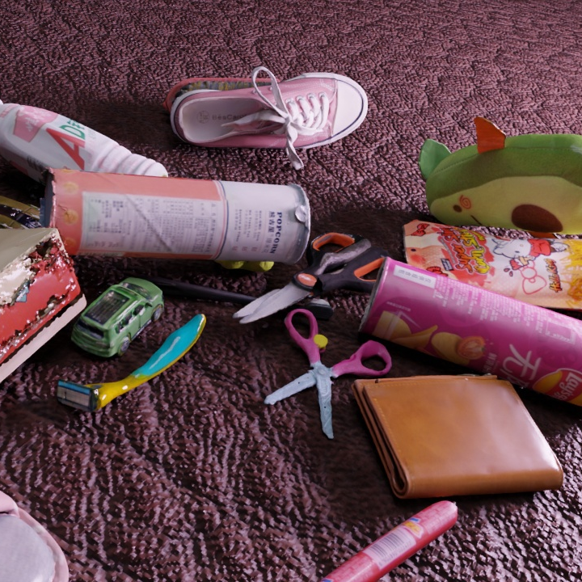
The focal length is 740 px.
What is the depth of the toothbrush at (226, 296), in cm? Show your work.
Edges: (141, 278), (334, 310)
Physical span across the line of sight: about 16.9 cm
Span in the image = sqrt((334 - 141)^2 + (310 - 278)^2) = 196 px
Depth = focal length * physical span / span in the image = 740 * 16.9 / 196 = 63.8 cm
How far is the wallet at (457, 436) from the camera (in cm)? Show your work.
Edges: (353, 383), (562, 481)
Physical span across the line of sight: about 17.2 cm
Span in the image = sqrt((562 - 353)^2 + (481 - 383)^2) = 231 px
Depth = focal length * physical span / span in the image = 740 * 17.2 / 231 = 55.1 cm
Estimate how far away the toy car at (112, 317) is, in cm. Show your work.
Edges: (83, 350), (152, 282)
Physical span across the line of sight: about 7.6 cm
Span in the image = sqrt((152 - 83)^2 + (350 - 282)^2) = 97 px
Depth = focal length * physical span / span in the image = 740 * 7.6 / 97 = 58.0 cm
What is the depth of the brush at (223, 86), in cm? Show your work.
Edges: (163, 105), (269, 79)
Physical span across the line of sight: about 13.5 cm
Span in the image = sqrt((269 - 163)^2 + (105 - 79)^2) = 109 px
Depth = focal length * physical span / span in the image = 740 * 13.5 / 109 = 91.7 cm
